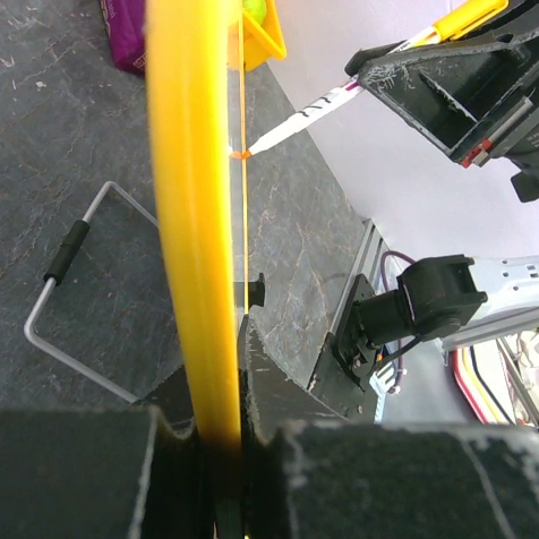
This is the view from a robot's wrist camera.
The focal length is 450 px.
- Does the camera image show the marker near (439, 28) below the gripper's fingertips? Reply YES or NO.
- NO.
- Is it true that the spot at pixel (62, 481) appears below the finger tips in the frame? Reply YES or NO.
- YES.
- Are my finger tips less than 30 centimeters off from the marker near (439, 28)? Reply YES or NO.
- YES.
